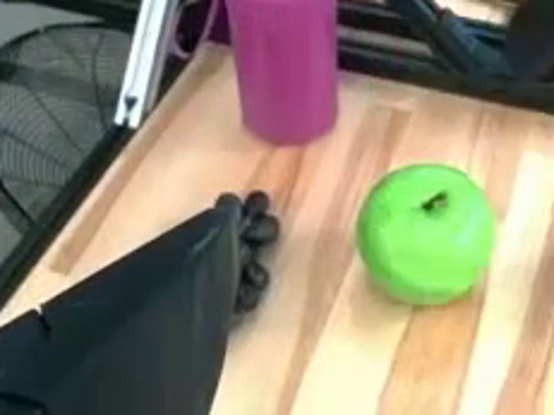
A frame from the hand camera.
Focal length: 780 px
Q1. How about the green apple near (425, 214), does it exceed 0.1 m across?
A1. No

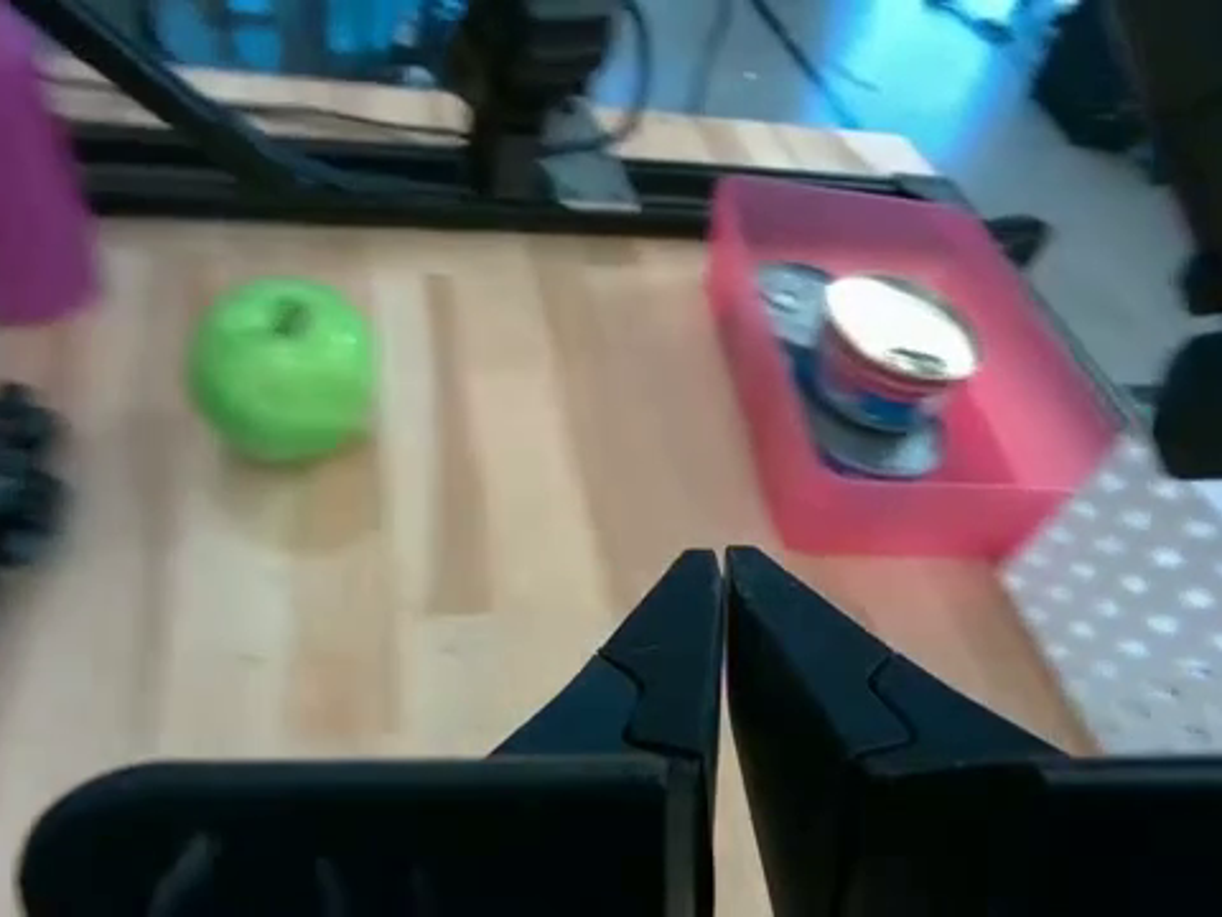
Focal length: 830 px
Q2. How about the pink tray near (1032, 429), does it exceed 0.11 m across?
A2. Yes

